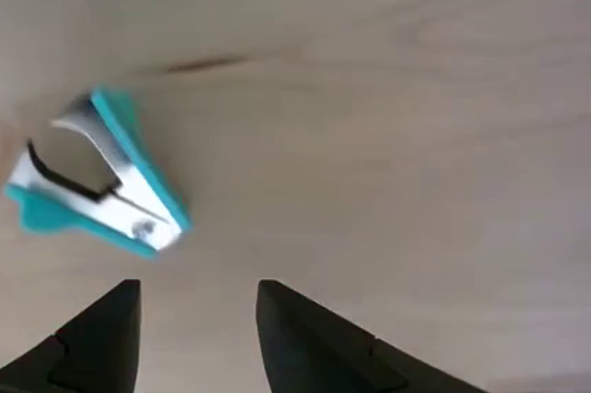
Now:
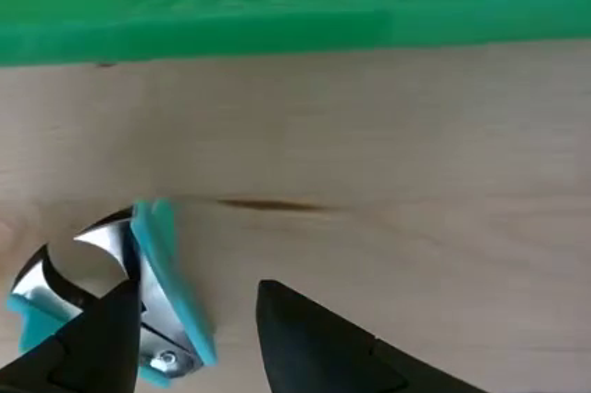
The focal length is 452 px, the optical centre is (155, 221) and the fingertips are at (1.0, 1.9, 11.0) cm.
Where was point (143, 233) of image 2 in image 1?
[108, 115]
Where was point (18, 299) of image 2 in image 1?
[14, 188]
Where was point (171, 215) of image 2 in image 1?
[127, 97]
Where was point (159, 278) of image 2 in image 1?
[131, 156]
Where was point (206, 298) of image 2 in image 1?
[173, 169]
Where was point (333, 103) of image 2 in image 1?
out of view
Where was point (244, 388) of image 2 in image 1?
[222, 249]
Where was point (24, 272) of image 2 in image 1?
[14, 165]
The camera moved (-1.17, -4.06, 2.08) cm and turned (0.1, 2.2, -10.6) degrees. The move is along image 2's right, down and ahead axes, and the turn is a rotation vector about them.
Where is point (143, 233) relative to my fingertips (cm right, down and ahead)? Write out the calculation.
Match in image 1: (108, 115)
Lens distortion: small
With the camera's turn undone = (108, 115) rotated by (-0.1, -2.2, 10.6) degrees = (111, 107)
Parallax in y = 107 - 233 = -126 px
Pixels from centre = 107 - 221 = -114 px
Depth = (focal length * move down - pixels from centre * move ahead) / parallax = (452 * (-4.06) - (-114) * 2.08) / (-126) = (-1835.12 - (-237.12)) / (-126) = -1598 / (-126) = 12.7 cm
Right of the camera = (x - centre x) * depth / focal length = (143 - 155) * 12.7 / 452 = -0.3 cm
Down from the camera = (y - centre y) * depth / focal length = (233 - 221) * 12.7 / 452 = 0.3 cm
Offset = (right, down, depth) - fingertips = (-0.3, 0.3, 12.7) - (1.0, 1.9, 11.0) = (-1.3, -1.6, 1.7) cm
Is that point where the fingertips would close? no
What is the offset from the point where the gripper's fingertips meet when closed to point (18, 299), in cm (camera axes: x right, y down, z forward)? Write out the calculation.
Match in image 1: (14, 188)
Lens distortion: small
With the camera's turn undone = (14, 188) rotated by (-0.1, -2.2, 10.6) degrees = (3, 161)
Parallax in y = 161 - 299 = -138 px
Pixels from centre = 161 - 221 = -60 px
Depth = (focal length * move down - pixels from centre * move ahead) / parallax = (452 * (-4.06) - (-60) * 2.08) / (-138) = (-1835.12 - (-124.8)) / (-138) = -1710.32 / (-138) = 12.4 cm
Right of the camera = (x - centre x) * depth / focal length = (18 - 155) * 12.4 / 452 = -3.8 cm
Down from the camera = (y - centre y) * depth / focal length = (299 - 221) * 12.4 / 452 = 2.1 cm
Offset = (right, down, depth) - fingertips = (-3.8, 2.1, 12.4) - (1.0, 1.9, 11.0) = (-4.8, 0.2, 1.4) cm
Is that point where the fingertips would close? maybe
